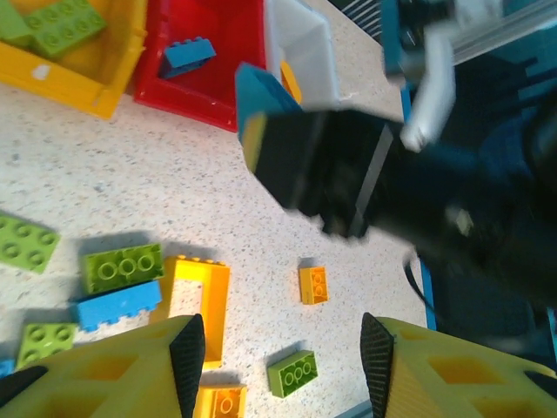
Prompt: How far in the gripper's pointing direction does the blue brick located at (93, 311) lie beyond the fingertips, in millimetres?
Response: It's 121 mm.

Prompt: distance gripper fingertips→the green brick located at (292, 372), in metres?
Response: 0.345 m, roughly.

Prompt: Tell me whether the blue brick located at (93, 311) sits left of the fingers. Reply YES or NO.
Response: YES

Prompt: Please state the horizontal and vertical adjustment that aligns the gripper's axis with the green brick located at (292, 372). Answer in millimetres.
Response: Move the gripper 12 mm to the right and 281 mm down.

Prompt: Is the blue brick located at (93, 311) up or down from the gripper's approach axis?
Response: In the tool frame, the vertical direction toward the blue brick located at (93, 311) is down.

